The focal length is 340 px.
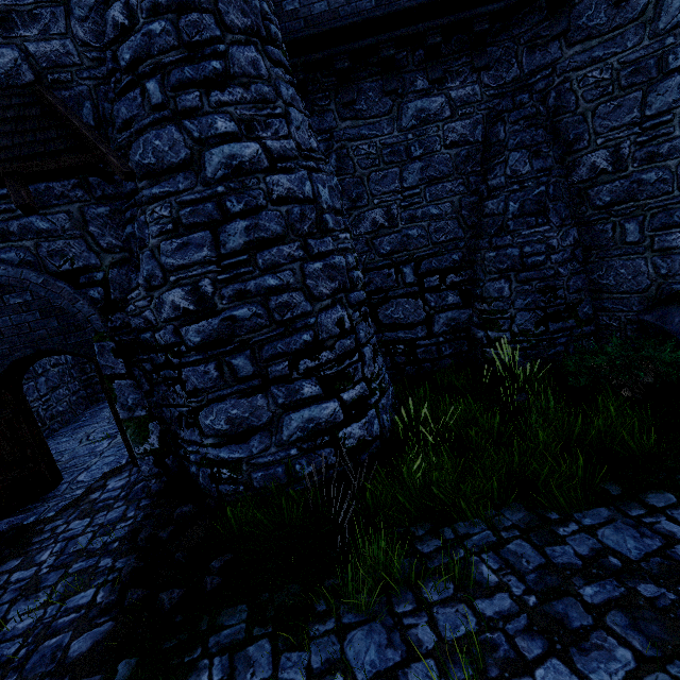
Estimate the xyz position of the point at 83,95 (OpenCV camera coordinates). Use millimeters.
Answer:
(-3897, -3720, 5164)

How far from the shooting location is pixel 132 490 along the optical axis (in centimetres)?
629

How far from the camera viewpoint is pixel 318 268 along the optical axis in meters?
5.45

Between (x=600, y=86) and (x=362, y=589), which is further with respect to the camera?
(x=600, y=86)

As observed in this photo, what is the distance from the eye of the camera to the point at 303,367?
552cm

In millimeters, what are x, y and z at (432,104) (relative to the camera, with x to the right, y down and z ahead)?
(2137, -5410, 7816)

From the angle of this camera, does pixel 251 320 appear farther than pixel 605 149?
No

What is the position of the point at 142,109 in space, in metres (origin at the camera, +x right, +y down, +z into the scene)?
(-2.88, -3.36, 4.96)

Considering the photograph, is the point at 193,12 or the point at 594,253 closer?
the point at 193,12

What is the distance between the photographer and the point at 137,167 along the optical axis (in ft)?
16.8

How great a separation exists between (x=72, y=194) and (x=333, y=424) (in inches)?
217

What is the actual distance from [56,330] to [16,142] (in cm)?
334

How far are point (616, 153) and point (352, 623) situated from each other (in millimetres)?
9175

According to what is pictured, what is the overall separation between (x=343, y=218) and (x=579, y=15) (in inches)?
241

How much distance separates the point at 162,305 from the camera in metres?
5.27

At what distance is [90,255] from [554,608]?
748 cm

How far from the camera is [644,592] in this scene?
2957 millimetres

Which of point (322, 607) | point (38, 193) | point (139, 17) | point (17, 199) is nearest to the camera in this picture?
point (322, 607)

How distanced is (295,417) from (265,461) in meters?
0.86

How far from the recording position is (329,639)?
122 inches

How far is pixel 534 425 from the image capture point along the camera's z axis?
5.43m

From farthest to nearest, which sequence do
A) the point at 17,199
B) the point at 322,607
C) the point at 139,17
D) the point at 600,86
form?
the point at 600,86 > the point at 139,17 > the point at 17,199 > the point at 322,607

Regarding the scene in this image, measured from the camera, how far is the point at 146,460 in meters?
6.12
